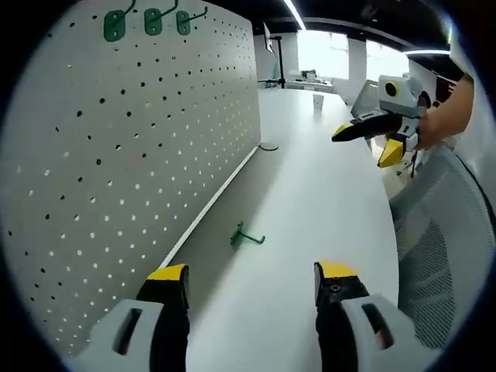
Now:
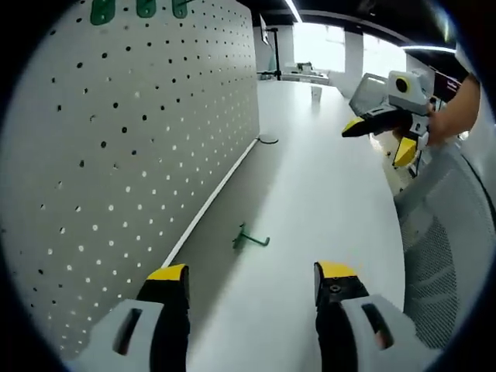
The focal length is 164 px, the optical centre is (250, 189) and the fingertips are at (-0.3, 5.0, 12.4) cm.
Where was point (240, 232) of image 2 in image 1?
[237, 231]
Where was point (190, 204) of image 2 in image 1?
[192, 204]
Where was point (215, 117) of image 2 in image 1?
[217, 125]
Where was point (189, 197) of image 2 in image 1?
[192, 197]
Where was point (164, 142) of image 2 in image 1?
[170, 147]
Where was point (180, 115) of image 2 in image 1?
[185, 122]
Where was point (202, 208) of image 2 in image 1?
[203, 211]
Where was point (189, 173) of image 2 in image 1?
[192, 176]
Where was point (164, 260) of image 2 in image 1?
[162, 261]
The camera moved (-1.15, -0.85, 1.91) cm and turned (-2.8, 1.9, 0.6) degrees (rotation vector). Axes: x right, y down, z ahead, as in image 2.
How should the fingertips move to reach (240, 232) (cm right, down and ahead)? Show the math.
Same point in image 1: (237, 231)
Lens distortion: small
With the camera's turn undone = (237, 231) rotated by (2.8, -1.9, -0.6) degrees = (232, 223)
Parallax in y = 223 − 232 = -9 px, too small to triangulate
Estimated depth ≈ 22.0 cm
Right of the camera ≈ -1.3 cm
Down from the camera ≈ 6.0 cm
From the fingertips = (right, down, depth) − fingertips = (-1.3, 6.0, 22.0) − (-0.3, 5.0, 12.4) = (-1.0, 1.0, 9.6) cm
Would closing now pinch that exact spot? no
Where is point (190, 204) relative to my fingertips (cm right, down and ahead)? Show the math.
Same point in image 1: (192, 204)
Lens distortion: small
With the camera's turn undone = (192, 204) rotated by (2.8, -1.9, -0.6) degrees = (186, 197)
Parallax in y = 197 − 204 = -7 px, too small to triangulate
Estimated depth ≈ 23.2 cm
Right of the camera ≈ -8.9 cm
Down from the camera ≈ 2.2 cm
From the fingertips = (right, down, depth) − fingertips = (-8.9, 2.2, 23.2) − (-0.3, 5.0, 12.4) = (-8.6, -2.8, 10.8) cm
Would closing now pinch that exact spot? no
